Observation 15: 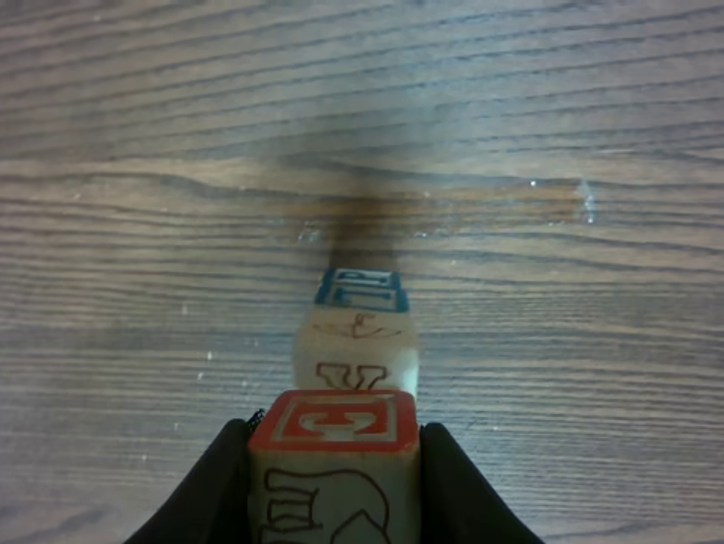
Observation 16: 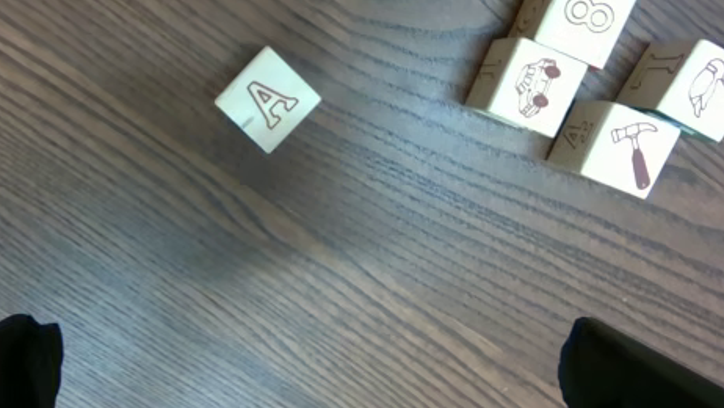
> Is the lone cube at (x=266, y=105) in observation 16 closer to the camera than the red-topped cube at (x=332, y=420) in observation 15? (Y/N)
N
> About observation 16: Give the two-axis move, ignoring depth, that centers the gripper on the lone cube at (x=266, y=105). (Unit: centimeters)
left by 0.9, up by 0.8
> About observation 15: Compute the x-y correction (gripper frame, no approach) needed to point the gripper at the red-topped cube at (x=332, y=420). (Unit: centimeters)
left by 0.3, up by 0.9
